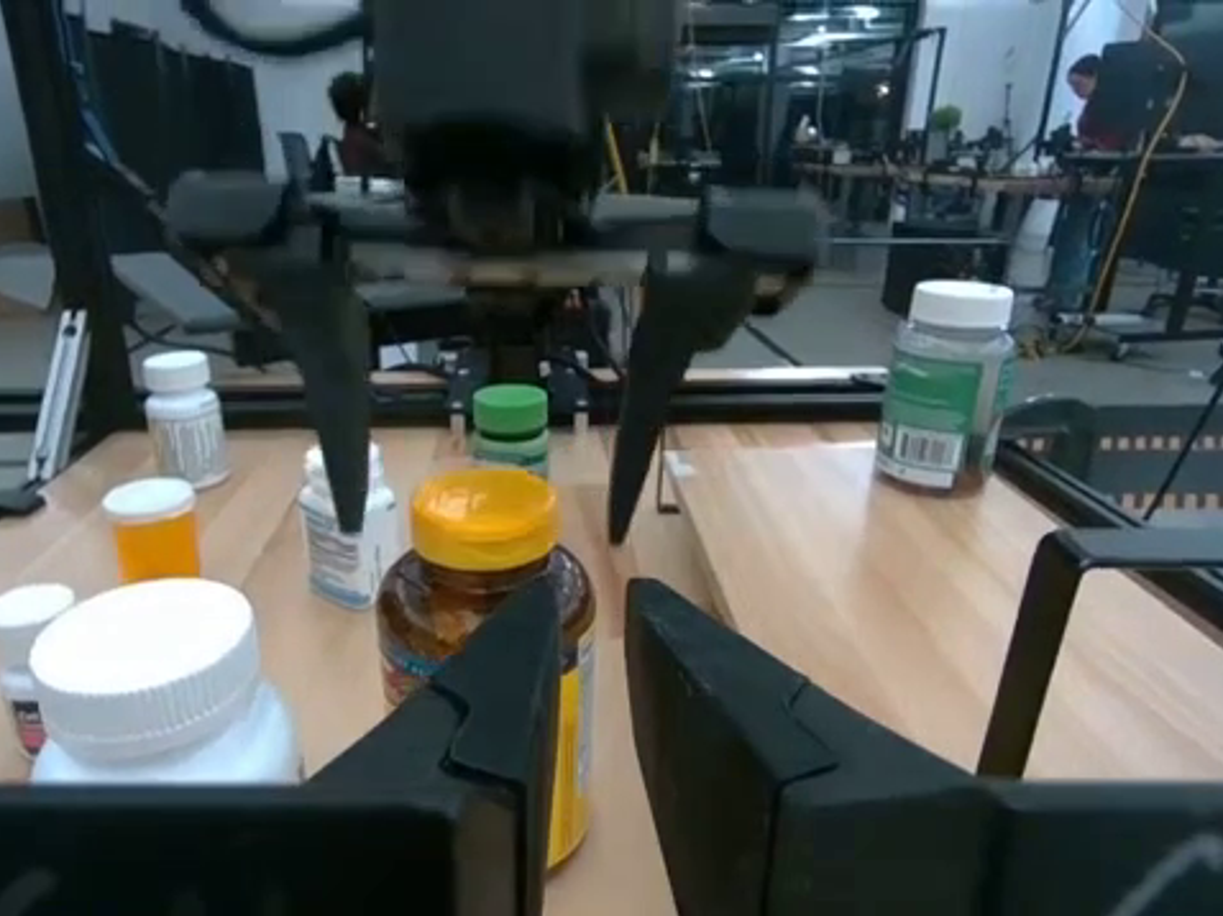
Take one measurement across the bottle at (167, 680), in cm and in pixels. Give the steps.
Physical span ~ 5.2 cm
Edge pixels: (37, 680), (267, 680)
Span in pixels = 267 - 37 = 230 px
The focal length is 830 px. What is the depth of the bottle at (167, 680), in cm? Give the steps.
Depth = focal length * physical span / span in pixels = 830 * 5.2 / 230 = 18.8 cm
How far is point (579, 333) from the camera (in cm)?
81.5
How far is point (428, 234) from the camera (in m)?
0.24
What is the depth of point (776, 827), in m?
0.06
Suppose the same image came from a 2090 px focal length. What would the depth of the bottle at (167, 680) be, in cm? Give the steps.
Depth = focal length * physical span / span in pixels = 2090 * 5.2 / 230 = 47.3 cm
